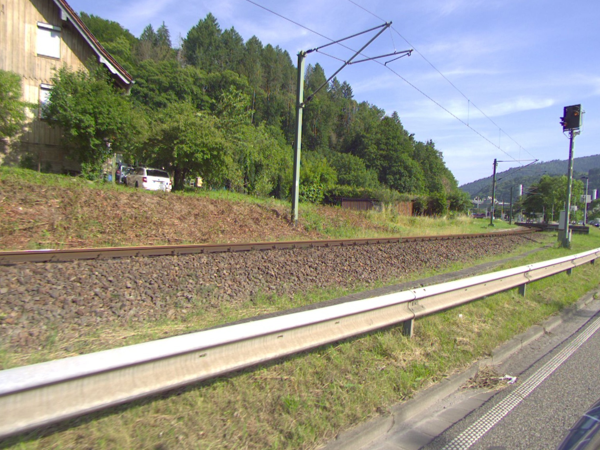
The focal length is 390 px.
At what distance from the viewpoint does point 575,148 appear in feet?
59.8

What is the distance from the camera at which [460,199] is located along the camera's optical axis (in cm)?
5900

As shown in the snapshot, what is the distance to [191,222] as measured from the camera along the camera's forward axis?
13.2 meters

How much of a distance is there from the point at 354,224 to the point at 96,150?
41.0ft

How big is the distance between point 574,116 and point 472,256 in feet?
33.5

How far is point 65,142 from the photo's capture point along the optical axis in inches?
682

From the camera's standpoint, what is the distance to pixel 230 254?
22.8ft

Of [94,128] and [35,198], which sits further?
[94,128]

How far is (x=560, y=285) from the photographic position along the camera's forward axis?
8.49 m

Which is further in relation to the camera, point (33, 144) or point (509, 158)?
point (509, 158)

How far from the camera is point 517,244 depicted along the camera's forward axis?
18009 mm

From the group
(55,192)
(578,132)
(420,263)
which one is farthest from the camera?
(578,132)

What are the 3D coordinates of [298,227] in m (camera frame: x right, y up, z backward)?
(-0.09, -0.09, -16.46)

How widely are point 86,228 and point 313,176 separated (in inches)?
655

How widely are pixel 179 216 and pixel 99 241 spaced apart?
3.54m

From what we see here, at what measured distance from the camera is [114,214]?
11709 millimetres

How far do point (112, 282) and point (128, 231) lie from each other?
6.57m

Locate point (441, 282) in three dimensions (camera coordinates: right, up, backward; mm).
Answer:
(2679, -1043, -7542)

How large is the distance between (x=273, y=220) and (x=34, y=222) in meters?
8.51

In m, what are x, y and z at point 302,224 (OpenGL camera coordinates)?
(0.09, 0.00, -16.83)

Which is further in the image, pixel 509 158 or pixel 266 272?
pixel 509 158

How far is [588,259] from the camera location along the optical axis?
1076 centimetres

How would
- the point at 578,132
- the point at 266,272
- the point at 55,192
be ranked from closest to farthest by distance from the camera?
the point at 266,272
the point at 55,192
the point at 578,132
